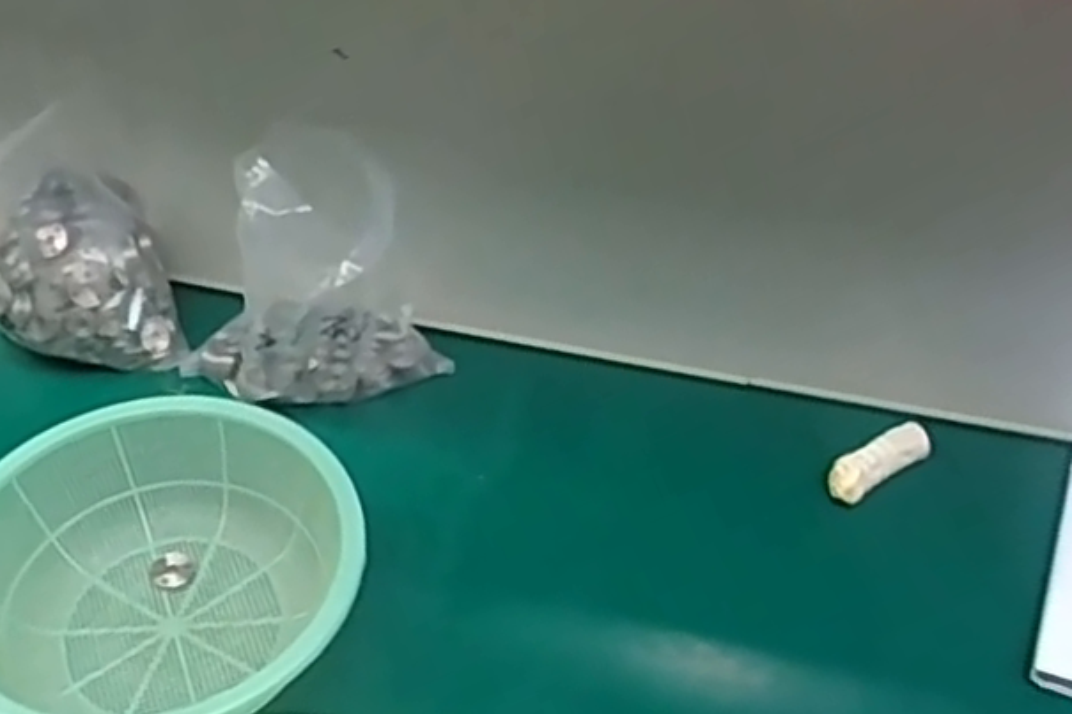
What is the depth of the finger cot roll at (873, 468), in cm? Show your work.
Endpoints: (828, 494), (926, 430)
True size ≈ 5.8 cm
Size in the image = √((926 − 828)² + (494 − 430)²) = 117 px
Focal length ≈ 1100 px
Distance from the camera = focal length × true size ÷ size in the image = 1100 × 5.8 ÷ 117 = 54.5 cm
